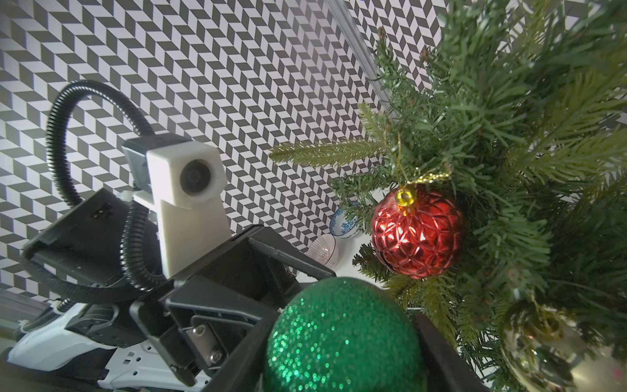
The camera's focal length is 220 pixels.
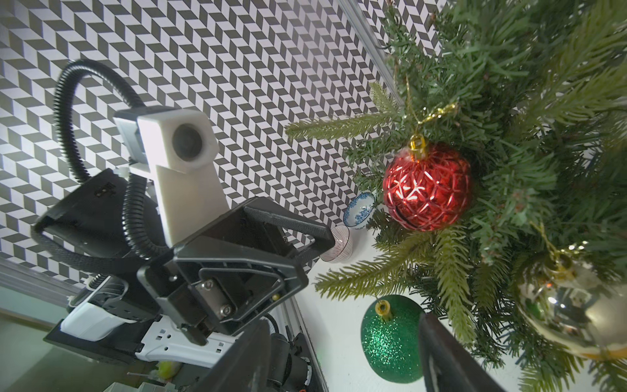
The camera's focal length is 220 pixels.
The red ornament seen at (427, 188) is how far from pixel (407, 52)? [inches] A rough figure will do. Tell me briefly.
Approximately 4 inches.
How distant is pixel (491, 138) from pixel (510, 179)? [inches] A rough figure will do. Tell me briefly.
Close to 1 inch.
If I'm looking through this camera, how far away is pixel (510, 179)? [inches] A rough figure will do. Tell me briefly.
Close to 4 inches.
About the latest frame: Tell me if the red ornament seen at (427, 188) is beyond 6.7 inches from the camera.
Nope.
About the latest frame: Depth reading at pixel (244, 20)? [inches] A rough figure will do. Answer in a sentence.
I'd estimate 22 inches.
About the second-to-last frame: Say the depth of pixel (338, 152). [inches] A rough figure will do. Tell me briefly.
About 8 inches.
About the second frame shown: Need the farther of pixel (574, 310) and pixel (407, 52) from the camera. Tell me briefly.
Pixel (407, 52).
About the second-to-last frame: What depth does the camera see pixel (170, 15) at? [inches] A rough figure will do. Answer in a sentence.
I'd say 19 inches.
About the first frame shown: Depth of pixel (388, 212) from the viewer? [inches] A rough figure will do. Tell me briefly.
Maybe 5 inches.
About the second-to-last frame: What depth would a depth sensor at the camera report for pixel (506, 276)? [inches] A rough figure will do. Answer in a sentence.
The camera is 4 inches from pixel (506, 276).
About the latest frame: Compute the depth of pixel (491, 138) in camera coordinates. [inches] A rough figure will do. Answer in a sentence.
The depth is 5 inches.
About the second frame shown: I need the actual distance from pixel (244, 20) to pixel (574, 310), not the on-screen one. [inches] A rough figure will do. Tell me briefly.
About 29 inches.
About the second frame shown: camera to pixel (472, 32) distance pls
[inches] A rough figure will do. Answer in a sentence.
It's 4 inches away.
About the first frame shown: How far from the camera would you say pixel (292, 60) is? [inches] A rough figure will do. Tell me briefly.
Around 24 inches.
